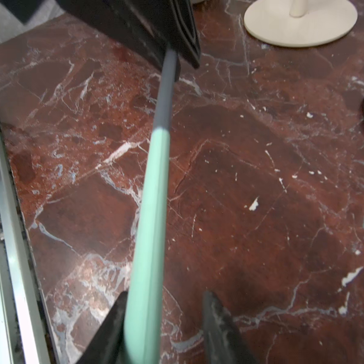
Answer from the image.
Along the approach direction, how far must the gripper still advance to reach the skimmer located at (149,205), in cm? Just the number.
0.5
